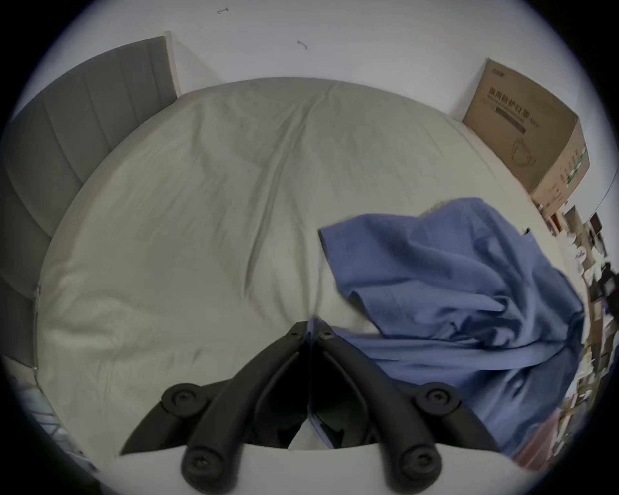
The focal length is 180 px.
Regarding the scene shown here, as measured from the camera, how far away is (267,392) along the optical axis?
0.051 meters

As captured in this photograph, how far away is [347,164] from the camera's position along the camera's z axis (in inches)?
7.95

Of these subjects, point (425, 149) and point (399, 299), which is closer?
point (399, 299)

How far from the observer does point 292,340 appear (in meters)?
0.085

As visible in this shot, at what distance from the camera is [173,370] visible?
0.085 meters

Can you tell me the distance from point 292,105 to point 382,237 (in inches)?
13.72

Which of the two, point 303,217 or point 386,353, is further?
point 303,217

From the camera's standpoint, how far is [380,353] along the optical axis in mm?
107

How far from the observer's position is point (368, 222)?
0.150 m

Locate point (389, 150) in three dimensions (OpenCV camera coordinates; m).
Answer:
(0.120, -0.147, 0.234)

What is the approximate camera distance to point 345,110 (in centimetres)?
31.5

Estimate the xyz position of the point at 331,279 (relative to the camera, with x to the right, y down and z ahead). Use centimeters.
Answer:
(1.6, 2.3, 13.1)

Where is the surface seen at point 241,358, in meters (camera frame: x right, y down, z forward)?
(-0.043, 0.070, 0.098)

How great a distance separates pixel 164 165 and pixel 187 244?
165 mm

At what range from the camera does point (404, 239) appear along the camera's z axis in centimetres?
13.8

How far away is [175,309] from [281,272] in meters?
0.086

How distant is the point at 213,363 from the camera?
93 mm

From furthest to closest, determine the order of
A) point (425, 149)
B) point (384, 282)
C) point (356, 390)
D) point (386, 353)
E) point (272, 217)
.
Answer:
1. point (425, 149)
2. point (272, 217)
3. point (384, 282)
4. point (386, 353)
5. point (356, 390)

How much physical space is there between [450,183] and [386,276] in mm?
217

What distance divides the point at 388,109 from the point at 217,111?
1.419 ft

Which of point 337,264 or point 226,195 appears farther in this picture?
point 226,195

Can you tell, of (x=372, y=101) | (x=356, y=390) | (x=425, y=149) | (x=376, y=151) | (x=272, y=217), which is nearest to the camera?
(x=356, y=390)

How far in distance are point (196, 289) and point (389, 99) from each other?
0.752m
